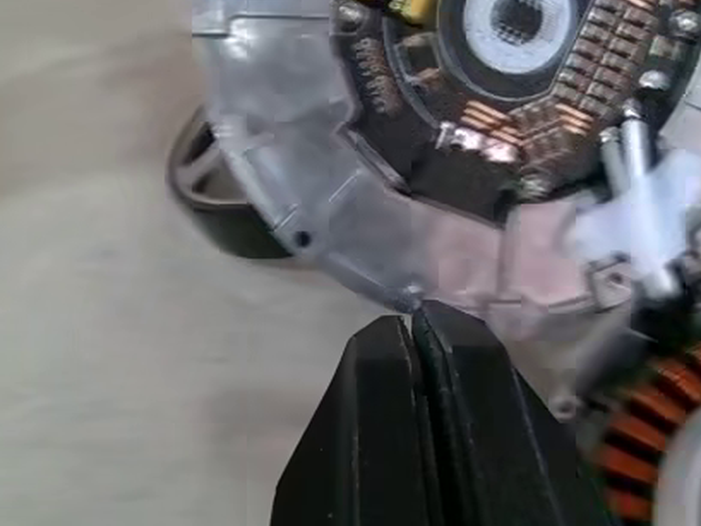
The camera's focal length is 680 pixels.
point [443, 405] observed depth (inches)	3
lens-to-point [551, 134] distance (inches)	5
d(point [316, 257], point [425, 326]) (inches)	1
